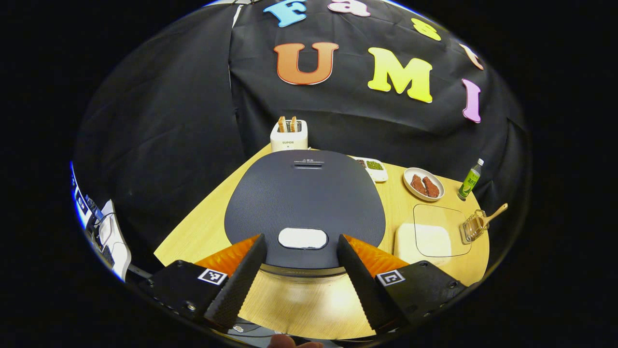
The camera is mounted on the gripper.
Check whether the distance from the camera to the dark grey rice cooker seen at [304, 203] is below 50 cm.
yes
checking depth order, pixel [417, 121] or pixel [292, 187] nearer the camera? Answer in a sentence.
Pixel [292, 187] is the nearer one.
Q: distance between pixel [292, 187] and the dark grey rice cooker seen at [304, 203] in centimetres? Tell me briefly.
Just about 3.5 cm.
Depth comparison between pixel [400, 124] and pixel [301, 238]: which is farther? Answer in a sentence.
Pixel [400, 124] is the farther one.
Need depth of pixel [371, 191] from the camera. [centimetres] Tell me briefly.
Roughly 20.1 cm from the viewpoint.
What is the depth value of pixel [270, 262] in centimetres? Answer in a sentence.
I'd say 12.5 cm.
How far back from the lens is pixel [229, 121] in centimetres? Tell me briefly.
75.3 cm from the camera.
